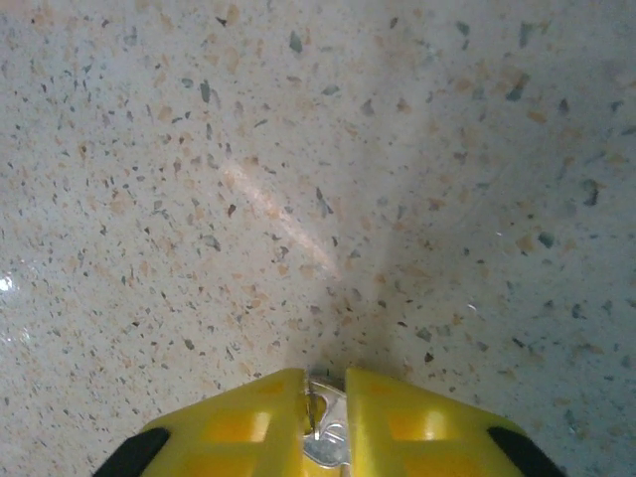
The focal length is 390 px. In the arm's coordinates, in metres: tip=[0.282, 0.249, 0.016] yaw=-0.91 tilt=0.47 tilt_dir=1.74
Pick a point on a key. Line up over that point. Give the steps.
Key: at (325, 443)
Going straight down, the gripper lands at: (336, 372)
Error right in the picture ≈ -0.003 m
Error up in the picture ≈ -0.023 m
Picture right, in the arm's axes = (cos(yaw), sin(yaw)) = (cos(-0.91), sin(-0.91)) = (0.614, -0.790)
Picture up, in the arm's axes = (-sin(yaw), cos(yaw)) = (0.790, 0.614)
Move = error right × picture right + error up × picture up = -0.003 × (0.614, -0.790) + (-0.023) × (0.790, 0.614) = (-0.020, -0.012) m
New position = tip + move = (0.282, 0.249) + (-0.020, -0.012) = (0.262, 0.237) m
Length of the move = √((-0.020)² + (-0.012)²) = 0.023 m
Lined up already (within 0.02 m)? 0.023 ≥ 0.02, so no
